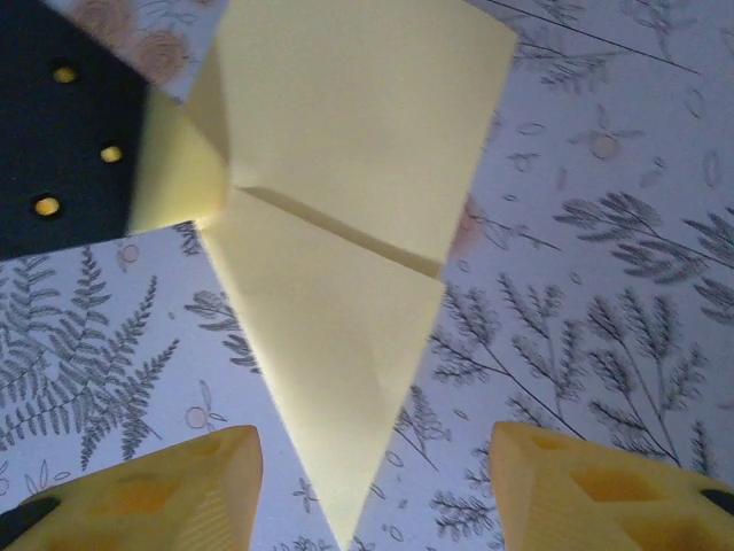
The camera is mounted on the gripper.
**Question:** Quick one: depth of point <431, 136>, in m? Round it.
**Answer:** 0.16

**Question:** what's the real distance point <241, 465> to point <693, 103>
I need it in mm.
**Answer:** 182

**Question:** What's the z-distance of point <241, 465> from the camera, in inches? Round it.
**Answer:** 3

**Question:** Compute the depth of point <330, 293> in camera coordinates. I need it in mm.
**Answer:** 146

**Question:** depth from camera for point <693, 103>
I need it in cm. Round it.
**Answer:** 16

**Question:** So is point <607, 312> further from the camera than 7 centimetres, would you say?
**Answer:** yes

